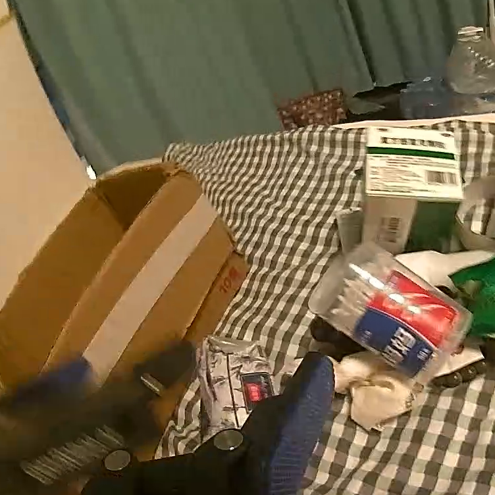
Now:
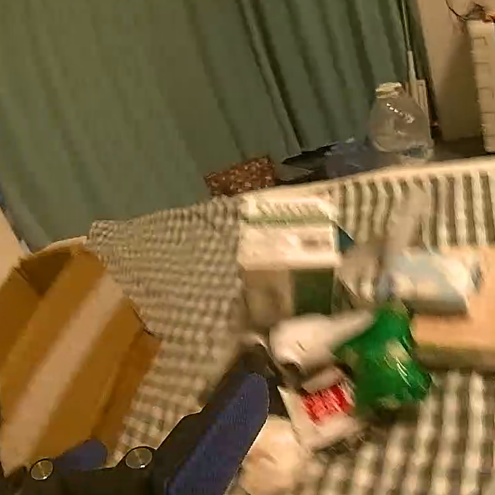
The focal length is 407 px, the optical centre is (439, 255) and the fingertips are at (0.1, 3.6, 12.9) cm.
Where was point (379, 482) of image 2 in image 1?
[487, 414]
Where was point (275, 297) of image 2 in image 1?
[394, 227]
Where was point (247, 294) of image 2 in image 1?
[362, 222]
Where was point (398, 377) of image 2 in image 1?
out of view
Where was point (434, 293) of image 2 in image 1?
out of view
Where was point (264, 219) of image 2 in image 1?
[389, 149]
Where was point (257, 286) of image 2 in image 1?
[375, 214]
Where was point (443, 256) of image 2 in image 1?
out of view
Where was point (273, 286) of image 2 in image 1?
[394, 216]
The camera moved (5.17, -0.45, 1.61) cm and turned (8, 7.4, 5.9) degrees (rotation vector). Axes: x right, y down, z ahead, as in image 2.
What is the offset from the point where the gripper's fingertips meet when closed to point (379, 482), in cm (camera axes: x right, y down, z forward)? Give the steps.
In image 1: (487, 414)
Lens distortion: too large to triangulate
Depth ≈ 23.7 cm
Right of the camera ≈ -3.9 cm
Down from the camera ≈ 15.0 cm
From the fingertips = (right, down, depth) - fingertips = (-3.9, 15.0, 23.7) - (0.1, 3.6, 12.9) = (-4.0, 11.4, 10.8) cm
Between the fingers? no
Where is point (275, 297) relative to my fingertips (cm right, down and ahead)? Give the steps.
In image 1: (394, 227)
Lens distortion: too large to triangulate
Depth ≈ 30.8 cm
Right of the camera ≈ -13.2 cm
Down from the camera ≈ 3.4 cm
From the fingertips = (right, down, depth) - fingertips = (-13.2, 3.4, 30.8) - (0.1, 3.6, 12.9) = (-13.3, -0.2, 17.9) cm
Between the fingers? no
